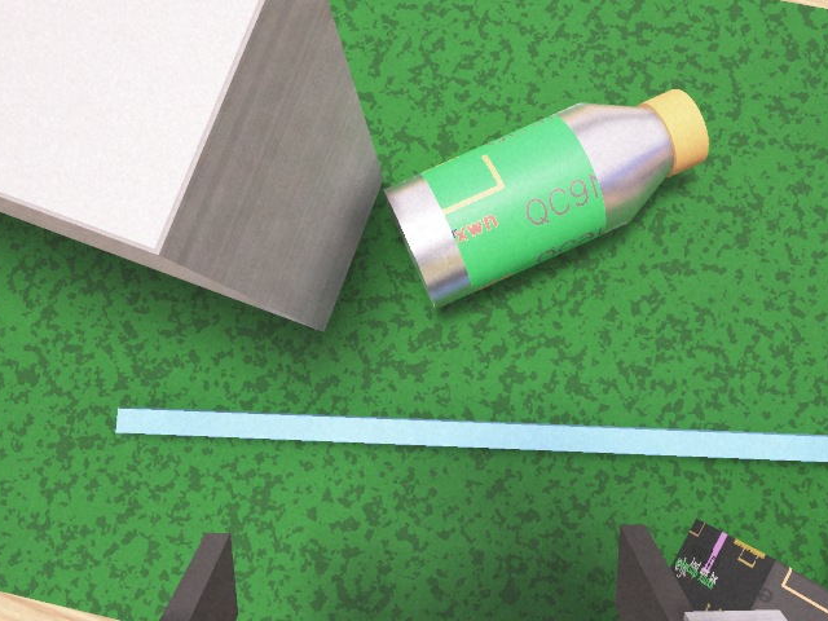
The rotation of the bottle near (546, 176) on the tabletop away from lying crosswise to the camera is 24°.
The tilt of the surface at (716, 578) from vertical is 0°.
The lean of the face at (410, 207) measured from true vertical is 69°.
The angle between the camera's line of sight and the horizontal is 83°.
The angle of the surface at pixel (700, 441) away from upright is 90°.
